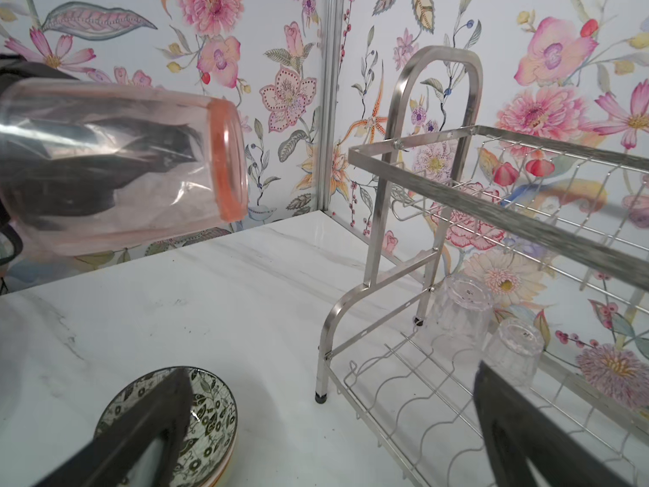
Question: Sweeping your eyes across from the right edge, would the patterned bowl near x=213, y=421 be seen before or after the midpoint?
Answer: After

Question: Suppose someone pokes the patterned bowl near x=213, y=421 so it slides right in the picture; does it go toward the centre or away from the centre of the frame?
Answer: Toward the centre

